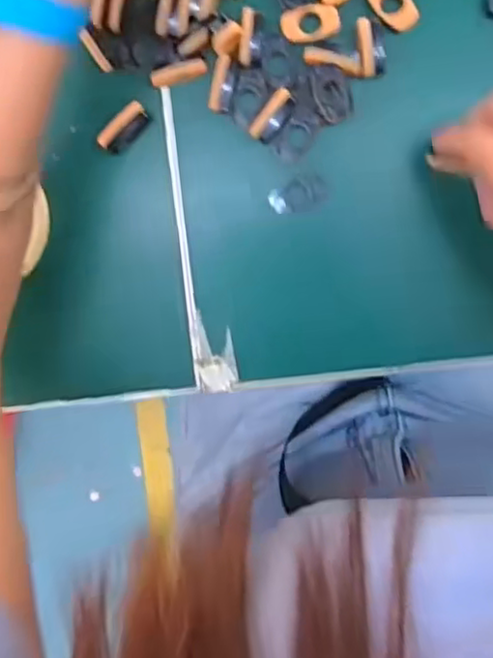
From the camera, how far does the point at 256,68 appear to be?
352 millimetres

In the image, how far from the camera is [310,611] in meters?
0.259

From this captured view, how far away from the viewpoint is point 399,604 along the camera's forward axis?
0.263 m

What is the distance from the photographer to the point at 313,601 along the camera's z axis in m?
0.262

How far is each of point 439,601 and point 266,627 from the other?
0.066m

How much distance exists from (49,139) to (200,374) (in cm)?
16.2

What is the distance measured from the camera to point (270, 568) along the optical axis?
27.5 cm

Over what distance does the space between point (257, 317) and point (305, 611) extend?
0.247 meters

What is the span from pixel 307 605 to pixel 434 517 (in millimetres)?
67

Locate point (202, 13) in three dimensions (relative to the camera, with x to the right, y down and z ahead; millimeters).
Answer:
(-25, -180, 343)

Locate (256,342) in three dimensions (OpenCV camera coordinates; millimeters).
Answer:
(6, 4, 487)

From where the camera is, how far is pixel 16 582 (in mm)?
282

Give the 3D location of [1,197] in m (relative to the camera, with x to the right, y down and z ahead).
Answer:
(-0.109, -0.059, 0.280)

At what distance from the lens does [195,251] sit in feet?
1.522

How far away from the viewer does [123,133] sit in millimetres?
360

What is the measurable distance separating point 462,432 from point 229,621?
261 millimetres

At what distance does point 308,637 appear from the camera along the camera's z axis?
0.252m
